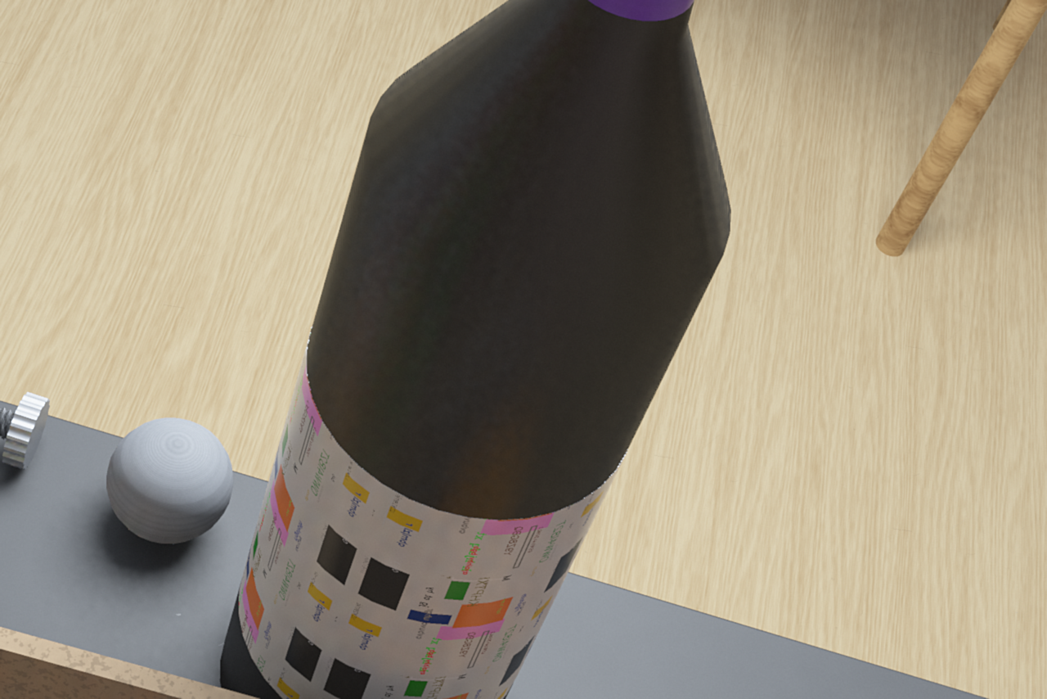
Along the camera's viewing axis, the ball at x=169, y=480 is sixty-four centimetres out.
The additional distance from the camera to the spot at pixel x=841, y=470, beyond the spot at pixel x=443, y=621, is one hundred seventeen centimetres.
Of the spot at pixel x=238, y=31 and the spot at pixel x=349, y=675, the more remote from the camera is the spot at pixel x=238, y=31.
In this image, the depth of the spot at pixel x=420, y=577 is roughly fifty-four centimetres.
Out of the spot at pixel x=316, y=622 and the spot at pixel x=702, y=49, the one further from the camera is the spot at pixel x=702, y=49.
